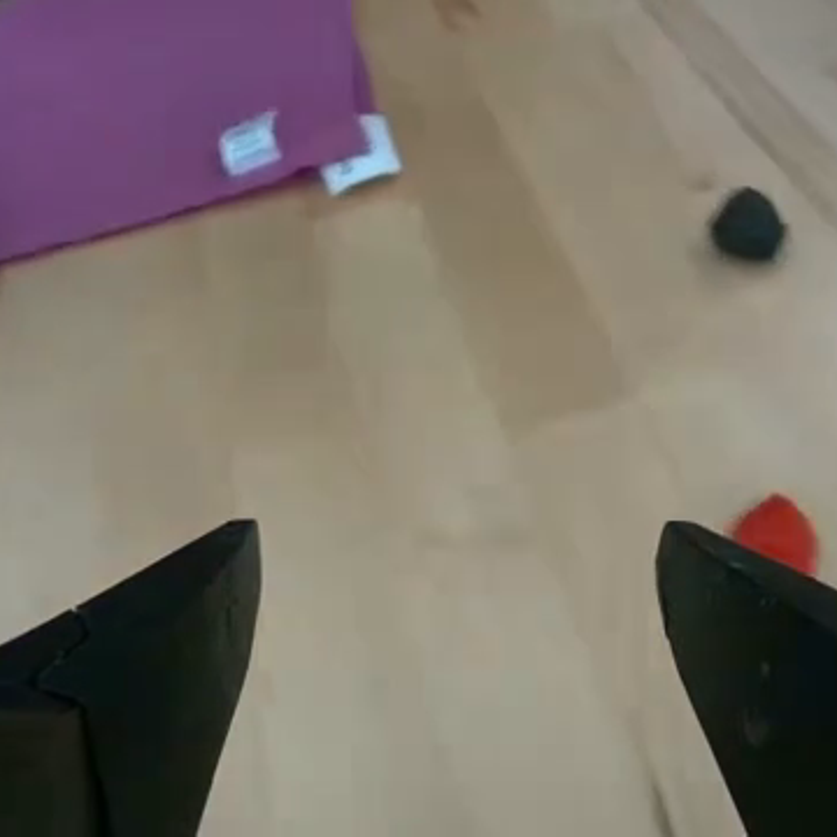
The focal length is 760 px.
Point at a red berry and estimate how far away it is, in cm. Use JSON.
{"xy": [775, 533], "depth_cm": 21.0}
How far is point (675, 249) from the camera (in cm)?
28.4
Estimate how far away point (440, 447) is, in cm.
25.3
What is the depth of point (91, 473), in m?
0.270
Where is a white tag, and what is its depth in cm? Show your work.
Position in the image: (252, 142)
Endpoints: (219, 155), (276, 136)
Size in the image = sqrt((276 - 219)^2 + (155 - 136)^2) = 60 px
Physical size ≈ 2.8 cm
Depth = focal length * physical size / size in the image = 760 * 2.8 / 60 = 35.5 cm
